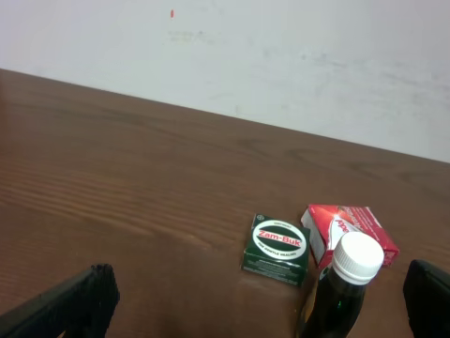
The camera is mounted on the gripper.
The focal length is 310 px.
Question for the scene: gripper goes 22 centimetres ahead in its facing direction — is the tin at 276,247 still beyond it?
No
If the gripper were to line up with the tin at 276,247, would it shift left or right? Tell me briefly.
The tin at 276,247? right.
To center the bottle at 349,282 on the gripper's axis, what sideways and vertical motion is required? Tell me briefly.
Shift it 6.2 centimetres right and 7.6 centimetres down.
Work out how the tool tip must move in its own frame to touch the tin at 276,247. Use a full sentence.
Move the gripper 2.3 centimetres right, 12.7 centimetres down and 16.4 centimetres forward.
